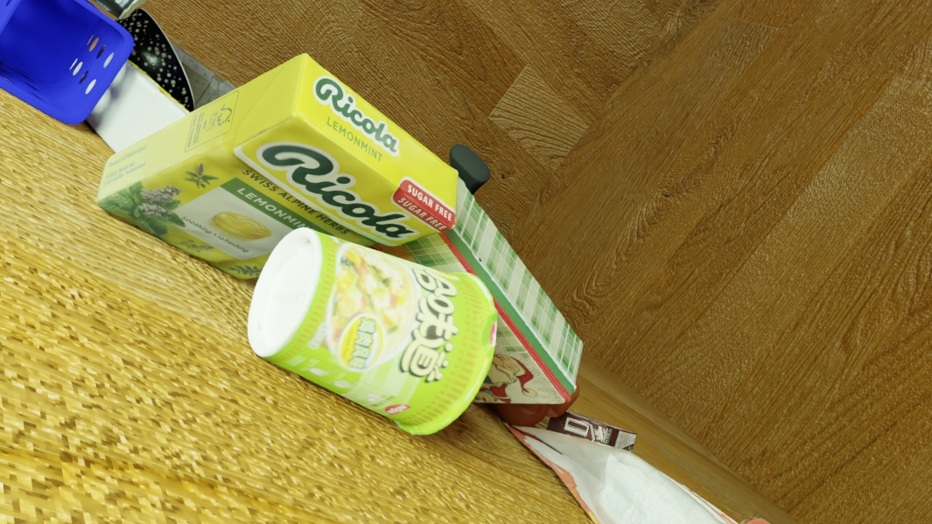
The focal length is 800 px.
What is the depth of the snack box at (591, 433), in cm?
78.6
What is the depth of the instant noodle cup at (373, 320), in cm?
43.8
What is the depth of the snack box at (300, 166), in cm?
44.8
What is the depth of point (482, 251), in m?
0.53
